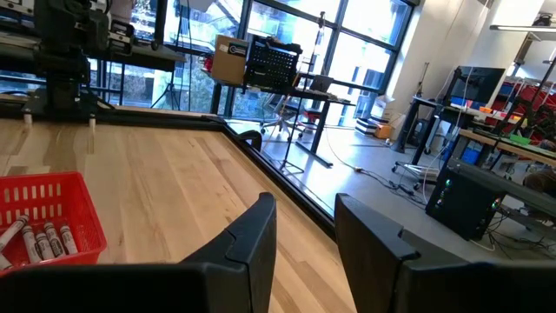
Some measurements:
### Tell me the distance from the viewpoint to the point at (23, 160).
roughly 16.9 inches

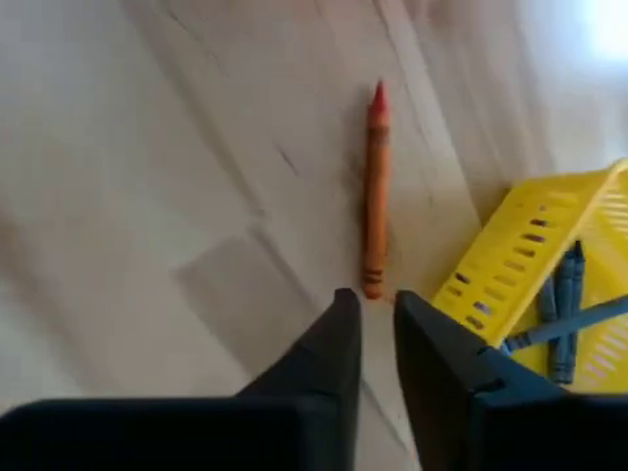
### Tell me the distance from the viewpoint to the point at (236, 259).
roughly 6.8 inches

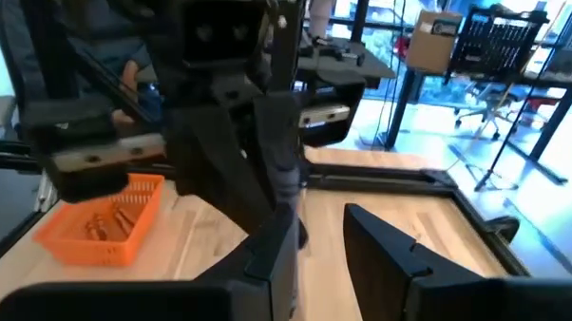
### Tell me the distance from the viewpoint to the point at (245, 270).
roughly 2.4 inches

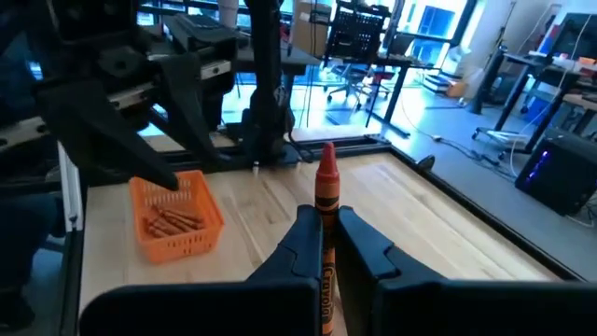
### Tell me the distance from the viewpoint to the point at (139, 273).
roughly 15.8 inches

